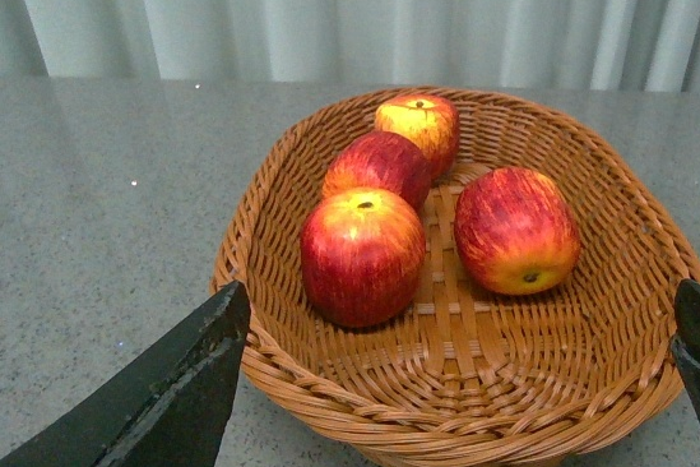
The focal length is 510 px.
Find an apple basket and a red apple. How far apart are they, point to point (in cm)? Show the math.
Apple basket: at (480, 384), depth ≈ 24.8 cm
Red apple: at (517, 237), depth ≈ 26.7 cm
Difference in the image plane ≈ 7.3 cm
Depth difference = 26.7 - 24.8 = 1.9 cm
Distance = sqrt(difference in the image plane^2 + depth difference^2) = sqrt(7.3^2 + 1.9^2) = 7.5 cm
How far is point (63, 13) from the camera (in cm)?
63.9
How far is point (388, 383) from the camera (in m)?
0.246
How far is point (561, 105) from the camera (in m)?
0.622
